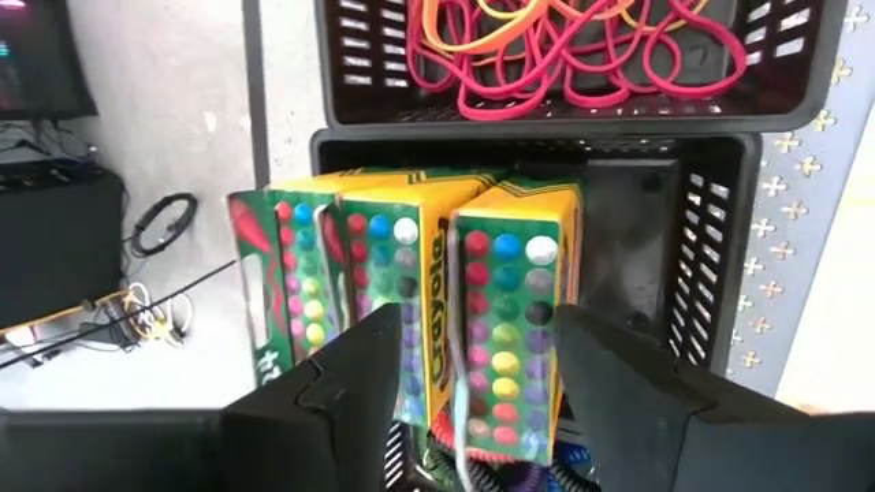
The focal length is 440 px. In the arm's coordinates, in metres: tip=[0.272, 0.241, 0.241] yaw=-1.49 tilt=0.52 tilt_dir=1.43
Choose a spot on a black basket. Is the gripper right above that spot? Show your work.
Black basket: pixel (788, 29)
Going straight down, the gripper lands at: (495, 315)
Gap right in the image ≈ 0.060 m
Gap up in the image ≈ 0.074 m
Image right, in the arm's axes = (cos(yaw), sin(yaw)) = (cos(-1.49), sin(-1.49)) = (0.081, -0.997)
Image up, in the arm's axes = (-sin(yaw), cos(yaw)) = (0.997, 0.081)
Move = gap right * image right + gap up * image up = 0.060 * (0.081, -0.997) + 0.074 * (0.997, 0.081) = (0.079, -0.054) m
Goal = tip + move = (0.272, 0.241) + (0.079, -0.054) = (0.351, 0.187) m
Distance to move = sqrt(0.079^2 + (-0.054)^2) = 0.096 m
Lined up (within 0.02 m)? 0.096 >= 0.02, so no
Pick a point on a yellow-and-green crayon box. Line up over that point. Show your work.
Yellow-and-green crayon box: pixel (517, 226)
Going straight down, the gripper lands at: (495, 315)
Gap right in the image ≈ 0.005 m
Gap up in the image ≈ 0.025 m
Image right, in the arm's axes = (cos(yaw), sin(yaw)) = (cos(-1.49), sin(-1.49)) = (0.081, -0.997)
Image up, in the arm's axes = (-sin(yaw), cos(yaw)) = (0.997, 0.081)
Move = gap right * image right + gap up * image up = 0.005 * (0.081, -0.997) + 0.025 * (0.997, 0.081) = (0.025, -0.003) m
Goal = tip + move = (0.272, 0.241) + (0.025, -0.003) = (0.297, 0.238) m
Distance to move = sqrt(0.025^2 + (-0.003)^2) = 0.025 m
Lined up before moving (within 0.02 m)? 0.025 >= 0.02, so no
